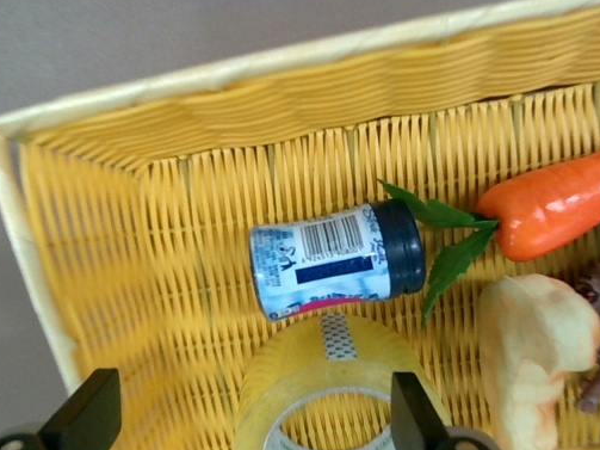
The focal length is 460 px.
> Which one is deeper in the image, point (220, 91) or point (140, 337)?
Point (140, 337).
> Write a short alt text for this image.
Assorted items in a yellow woven basket, seen from above with gripper fingers at the bottom edge.
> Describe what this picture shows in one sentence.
A gripper reaches over a woven yellow basket holding a small labelled container, a roll of tape, an orange carrot with green leaves and a pale, lumpy object.
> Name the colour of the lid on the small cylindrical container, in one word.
Black
